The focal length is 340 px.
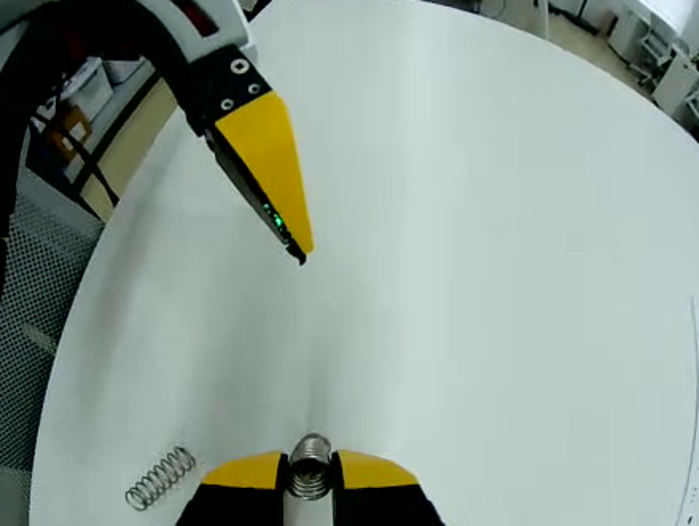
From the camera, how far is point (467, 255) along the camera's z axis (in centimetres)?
21.7

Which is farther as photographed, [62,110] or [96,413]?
[62,110]

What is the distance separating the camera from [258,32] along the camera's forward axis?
0.354m

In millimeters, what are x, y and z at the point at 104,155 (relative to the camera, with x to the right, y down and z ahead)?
(-1154, -560, 1242)

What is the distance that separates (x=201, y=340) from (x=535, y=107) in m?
0.397

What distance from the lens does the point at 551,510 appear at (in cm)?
14.3

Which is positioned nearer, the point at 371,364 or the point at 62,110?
the point at 371,364

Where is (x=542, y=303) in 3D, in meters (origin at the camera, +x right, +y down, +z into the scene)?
(0.135, 0.025, 0.205)

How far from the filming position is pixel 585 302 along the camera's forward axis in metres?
0.208

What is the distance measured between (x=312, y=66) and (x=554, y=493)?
424 mm

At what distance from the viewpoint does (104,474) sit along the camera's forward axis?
0.450 feet

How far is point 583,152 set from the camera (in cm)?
28.5

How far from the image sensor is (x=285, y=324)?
0.190 m

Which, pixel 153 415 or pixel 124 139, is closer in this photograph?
pixel 153 415

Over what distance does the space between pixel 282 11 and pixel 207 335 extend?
468 millimetres

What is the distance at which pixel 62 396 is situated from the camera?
0.156 m

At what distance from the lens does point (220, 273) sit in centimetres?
20.3

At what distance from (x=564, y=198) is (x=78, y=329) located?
40.3cm

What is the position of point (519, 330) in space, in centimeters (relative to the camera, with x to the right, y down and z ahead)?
(11.2, 4.1, 19.6)

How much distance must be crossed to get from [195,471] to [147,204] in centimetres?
19.7

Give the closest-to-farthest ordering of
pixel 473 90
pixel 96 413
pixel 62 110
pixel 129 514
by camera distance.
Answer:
pixel 129 514, pixel 96 413, pixel 473 90, pixel 62 110

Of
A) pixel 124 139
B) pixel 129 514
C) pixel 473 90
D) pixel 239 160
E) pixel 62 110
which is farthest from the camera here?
pixel 124 139

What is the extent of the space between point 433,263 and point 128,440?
0.225 m
